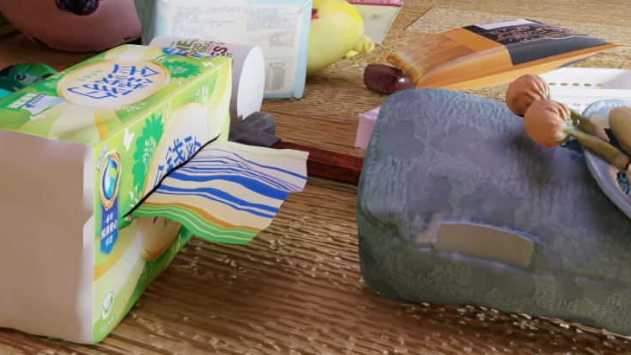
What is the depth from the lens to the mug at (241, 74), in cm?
70.1
